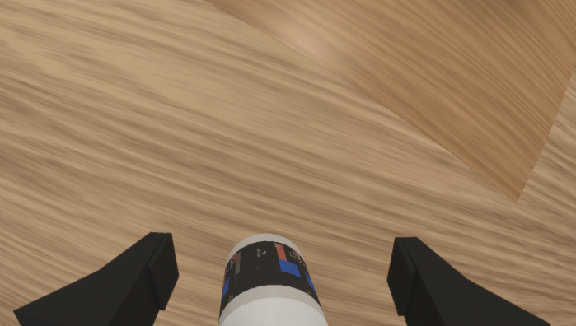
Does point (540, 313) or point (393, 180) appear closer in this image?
point (393, 180)

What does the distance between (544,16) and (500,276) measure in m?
0.248

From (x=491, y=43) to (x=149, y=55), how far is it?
0.869 feet

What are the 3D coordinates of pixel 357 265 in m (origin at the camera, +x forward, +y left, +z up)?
(0.265, -0.054, -0.079)

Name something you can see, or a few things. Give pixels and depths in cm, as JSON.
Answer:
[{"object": "bottle", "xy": [270, 300], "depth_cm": 16.2}]

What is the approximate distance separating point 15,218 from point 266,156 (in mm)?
215

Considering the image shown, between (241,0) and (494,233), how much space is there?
281 mm

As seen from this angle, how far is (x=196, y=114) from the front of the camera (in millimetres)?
234

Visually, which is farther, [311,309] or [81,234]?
[81,234]

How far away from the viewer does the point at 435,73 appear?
0.811 feet

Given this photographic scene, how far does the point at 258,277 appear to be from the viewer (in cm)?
18.5

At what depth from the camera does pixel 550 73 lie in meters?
0.259

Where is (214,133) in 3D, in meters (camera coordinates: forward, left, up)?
(0.238, 0.050, 0.020)

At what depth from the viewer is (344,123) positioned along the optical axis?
24.6 cm

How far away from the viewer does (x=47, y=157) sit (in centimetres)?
22.6

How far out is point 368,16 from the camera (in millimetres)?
235

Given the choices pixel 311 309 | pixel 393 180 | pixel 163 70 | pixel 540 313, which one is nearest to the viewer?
pixel 311 309

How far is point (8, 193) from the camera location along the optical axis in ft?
0.740
